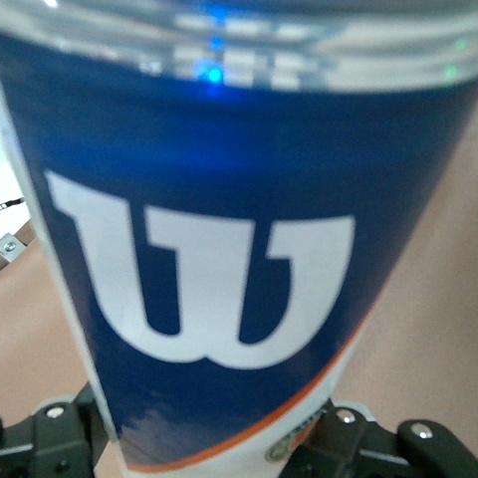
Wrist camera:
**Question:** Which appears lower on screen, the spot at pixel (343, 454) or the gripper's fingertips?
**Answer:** the spot at pixel (343, 454)

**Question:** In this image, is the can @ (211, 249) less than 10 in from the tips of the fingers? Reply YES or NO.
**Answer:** YES

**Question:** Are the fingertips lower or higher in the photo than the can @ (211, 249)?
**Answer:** lower

